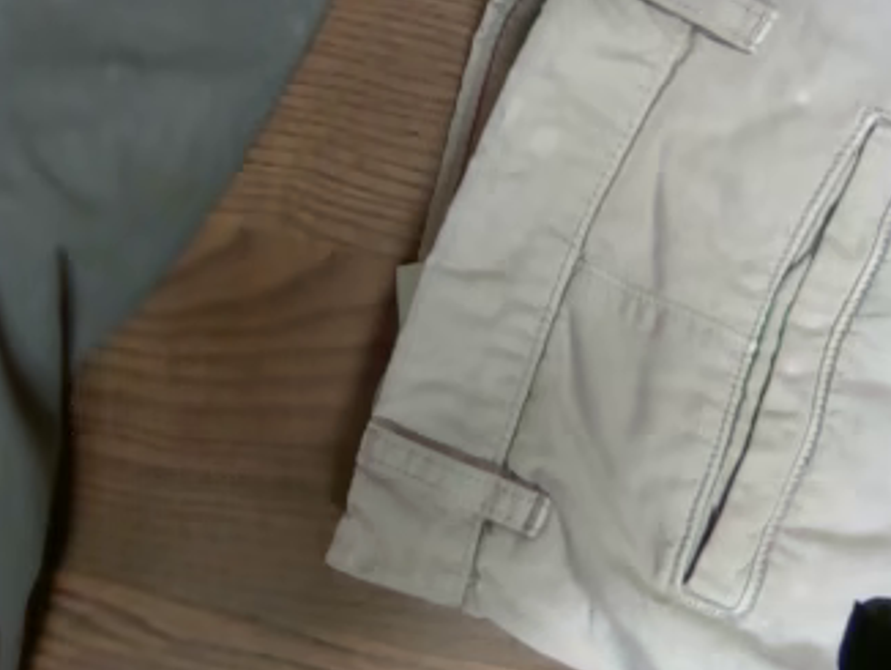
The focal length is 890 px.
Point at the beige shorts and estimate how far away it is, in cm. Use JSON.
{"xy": [845, 337], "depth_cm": 26.6}
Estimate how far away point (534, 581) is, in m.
0.266
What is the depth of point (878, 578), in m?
0.266
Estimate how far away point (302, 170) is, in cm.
28.1
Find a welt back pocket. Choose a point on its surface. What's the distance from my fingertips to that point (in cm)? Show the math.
Where the fingertips would meet: pixel (414, 631), depth ≈ 9.5 cm
Welt back pocket: pixel (774, 414), depth ≈ 26.4 cm
Ahead = object depth - fingertip depth = 26.4 - 9.5 = 16.9 cm
Right of the fingertips ≈ 10.6 cm
Down from the fingertips ≈ -0.5 cm
Distance = sqrt(ahead^2 + right^2 + down^2) = sqrt(16.9^2 + 10.6^2 + (-0.5)^2) = 20.0 cm
